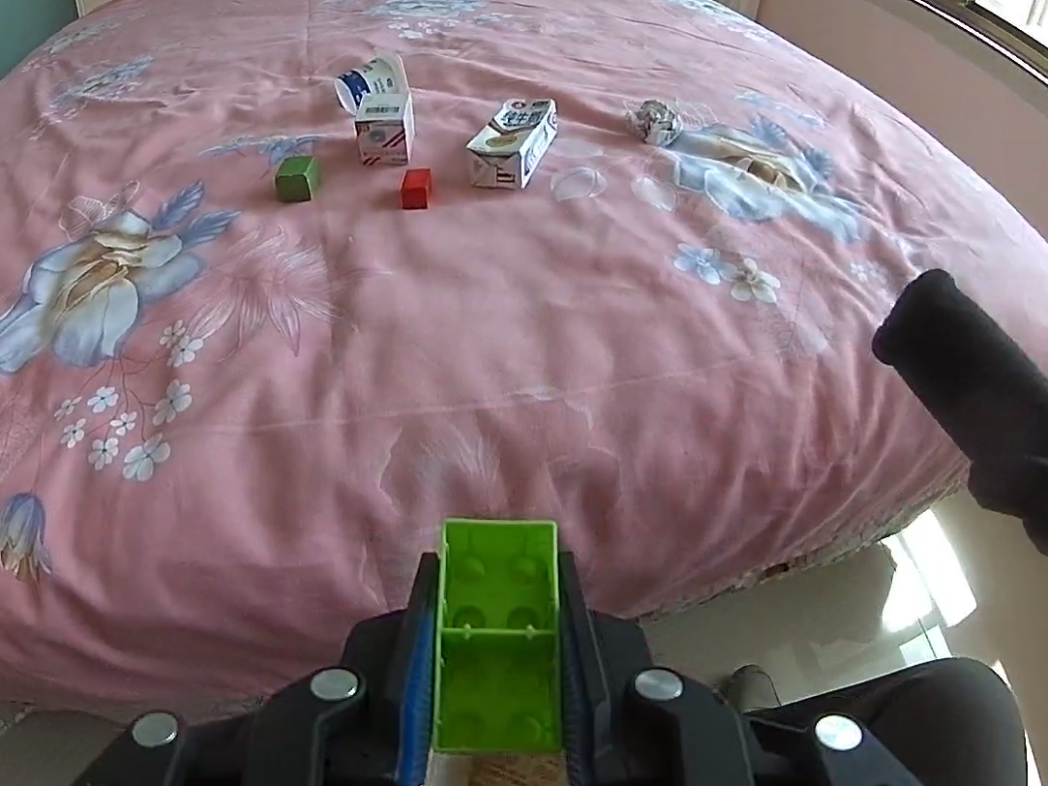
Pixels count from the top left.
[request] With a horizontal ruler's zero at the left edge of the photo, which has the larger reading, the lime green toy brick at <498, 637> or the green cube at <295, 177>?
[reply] the lime green toy brick
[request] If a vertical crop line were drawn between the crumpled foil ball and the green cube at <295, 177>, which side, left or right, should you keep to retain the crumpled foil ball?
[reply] right
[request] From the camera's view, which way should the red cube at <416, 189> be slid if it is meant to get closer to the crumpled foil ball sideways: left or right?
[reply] right
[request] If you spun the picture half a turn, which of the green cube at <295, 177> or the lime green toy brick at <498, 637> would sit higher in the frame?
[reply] the lime green toy brick
